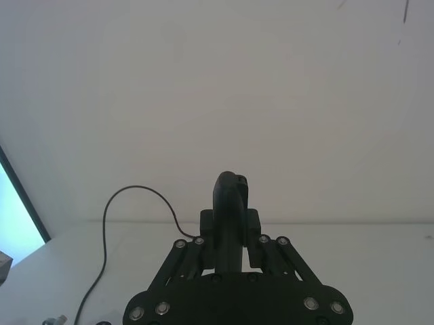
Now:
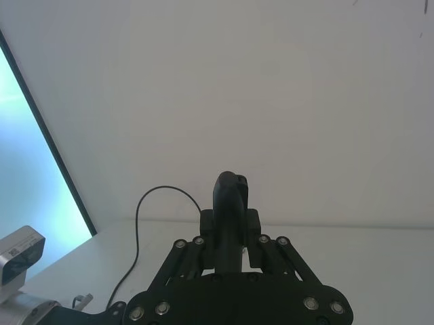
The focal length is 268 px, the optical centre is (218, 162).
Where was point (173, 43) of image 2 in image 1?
[148, 31]
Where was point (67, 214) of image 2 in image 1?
[15, 219]
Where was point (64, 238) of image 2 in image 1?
[11, 247]
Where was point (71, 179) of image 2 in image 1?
[20, 180]
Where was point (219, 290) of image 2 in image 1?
on the gripper
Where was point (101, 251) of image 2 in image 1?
[61, 259]
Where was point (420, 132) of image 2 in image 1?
[393, 131]
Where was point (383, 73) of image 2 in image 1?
[363, 74]
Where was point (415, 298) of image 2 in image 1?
[393, 287]
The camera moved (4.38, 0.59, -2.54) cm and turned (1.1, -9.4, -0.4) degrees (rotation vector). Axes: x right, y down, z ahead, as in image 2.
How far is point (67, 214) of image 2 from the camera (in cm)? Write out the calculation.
Same point in image 1: (15, 219)
Lens distortion: small
Corrected for the turn = (15, 219) rotated by (-1.1, 9.4, 0.4) degrees = (76, 217)
Disparity in x = 76 − 67 = 9 px, too small to triangulate
Estimated depth ≈ 96.2 cm
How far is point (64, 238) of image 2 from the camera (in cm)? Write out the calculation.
Same point in image 1: (11, 247)
Lens distortion: small
Corrected for the turn = (11, 247) rotated by (-1.1, 9.4, 0.4) degrees = (72, 243)
Disparity in x = 72 − 64 = 8 px, too small to triangulate
Estimated depth ≈ 101.5 cm
